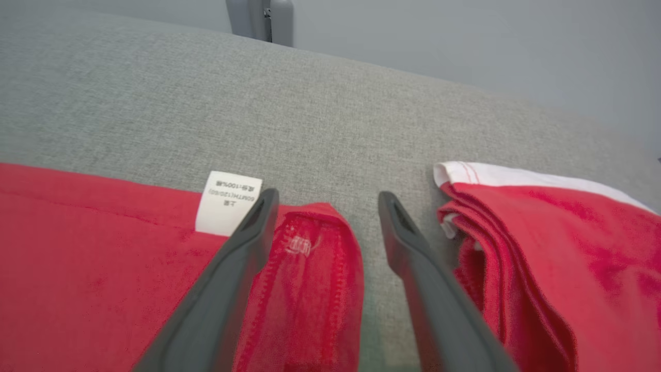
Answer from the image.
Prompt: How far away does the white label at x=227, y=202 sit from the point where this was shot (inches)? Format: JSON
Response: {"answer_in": 4.9}

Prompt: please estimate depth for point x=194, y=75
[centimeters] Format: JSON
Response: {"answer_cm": 17.4}

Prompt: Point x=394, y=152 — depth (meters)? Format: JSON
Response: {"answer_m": 0.165}

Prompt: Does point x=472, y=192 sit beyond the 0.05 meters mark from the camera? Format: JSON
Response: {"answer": true}

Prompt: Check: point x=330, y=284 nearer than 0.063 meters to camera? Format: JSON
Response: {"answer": false}

